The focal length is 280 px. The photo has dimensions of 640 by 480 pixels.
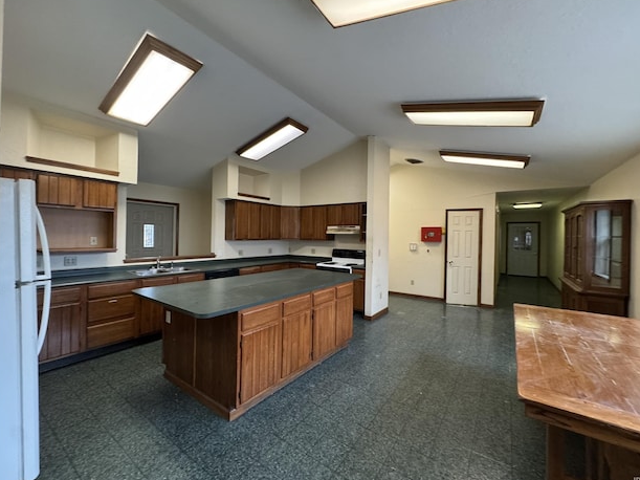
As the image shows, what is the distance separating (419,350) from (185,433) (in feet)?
8.74

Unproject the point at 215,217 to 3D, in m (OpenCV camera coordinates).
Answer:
(-1.92, -0.42, 5.09)

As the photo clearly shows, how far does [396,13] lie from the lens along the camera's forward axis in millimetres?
1586

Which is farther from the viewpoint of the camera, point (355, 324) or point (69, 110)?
point (355, 324)

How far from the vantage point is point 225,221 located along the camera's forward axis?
5217 mm

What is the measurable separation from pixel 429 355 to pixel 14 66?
202 inches

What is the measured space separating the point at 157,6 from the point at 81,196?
228 centimetres

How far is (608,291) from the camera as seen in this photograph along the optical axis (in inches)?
142

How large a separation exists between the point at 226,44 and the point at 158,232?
405cm

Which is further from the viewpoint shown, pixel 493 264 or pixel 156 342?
pixel 493 264

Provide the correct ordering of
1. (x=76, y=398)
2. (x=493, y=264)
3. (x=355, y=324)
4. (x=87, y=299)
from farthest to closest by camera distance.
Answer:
1. (x=493, y=264)
2. (x=355, y=324)
3. (x=87, y=299)
4. (x=76, y=398)

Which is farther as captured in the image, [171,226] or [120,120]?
[171,226]

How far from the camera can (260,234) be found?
5.56 metres

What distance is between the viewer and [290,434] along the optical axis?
6.61ft

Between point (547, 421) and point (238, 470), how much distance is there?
1.70m

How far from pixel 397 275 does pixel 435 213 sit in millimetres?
1689

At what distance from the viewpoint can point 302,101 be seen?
12.2ft

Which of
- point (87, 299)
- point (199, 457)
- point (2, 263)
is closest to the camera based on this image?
point (2, 263)

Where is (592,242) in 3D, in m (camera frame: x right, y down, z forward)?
(3.95, 0.04, 3.93)

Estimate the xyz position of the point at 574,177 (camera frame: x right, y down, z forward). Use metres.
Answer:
(4.16, -1.02, 4.42)

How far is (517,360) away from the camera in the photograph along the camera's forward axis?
1.66 m

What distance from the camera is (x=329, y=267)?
5163mm

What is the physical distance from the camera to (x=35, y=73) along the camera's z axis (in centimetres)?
260
